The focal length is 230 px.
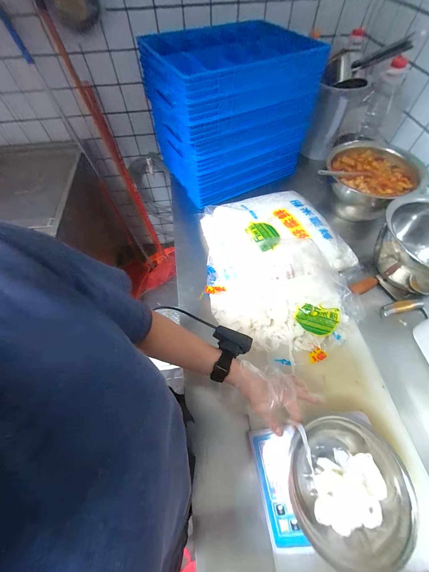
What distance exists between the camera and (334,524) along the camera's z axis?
345 millimetres

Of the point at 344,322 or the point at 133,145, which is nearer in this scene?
the point at 344,322

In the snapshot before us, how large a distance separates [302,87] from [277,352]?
2.379ft

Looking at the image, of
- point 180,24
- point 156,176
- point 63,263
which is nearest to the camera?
point 63,263

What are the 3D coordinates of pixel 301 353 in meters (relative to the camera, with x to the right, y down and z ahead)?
(0.208, 0.161, 0.537)

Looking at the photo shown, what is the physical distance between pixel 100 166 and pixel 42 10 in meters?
0.582

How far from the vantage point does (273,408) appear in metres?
0.375

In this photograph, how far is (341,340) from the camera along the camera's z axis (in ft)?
1.767

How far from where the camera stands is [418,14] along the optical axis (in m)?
0.663

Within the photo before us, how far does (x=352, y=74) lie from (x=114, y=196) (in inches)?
53.33

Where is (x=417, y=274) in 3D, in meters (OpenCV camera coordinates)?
(0.517, -0.030, 0.575)

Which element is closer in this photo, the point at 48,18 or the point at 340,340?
the point at 340,340

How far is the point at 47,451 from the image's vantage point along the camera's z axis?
143 mm

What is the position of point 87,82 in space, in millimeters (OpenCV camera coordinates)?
(-595, -955, 1056)

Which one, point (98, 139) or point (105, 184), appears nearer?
point (98, 139)

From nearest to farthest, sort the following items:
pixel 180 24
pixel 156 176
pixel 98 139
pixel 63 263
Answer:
pixel 63 263 → pixel 180 24 → pixel 98 139 → pixel 156 176

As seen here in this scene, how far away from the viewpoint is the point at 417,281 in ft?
1.915

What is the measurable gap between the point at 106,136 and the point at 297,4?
3.242ft

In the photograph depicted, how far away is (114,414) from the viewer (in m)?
0.182

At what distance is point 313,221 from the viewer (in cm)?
67.4

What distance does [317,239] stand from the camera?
2.078 ft

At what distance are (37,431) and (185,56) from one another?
88.9 centimetres

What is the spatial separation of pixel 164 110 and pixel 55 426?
0.859 metres
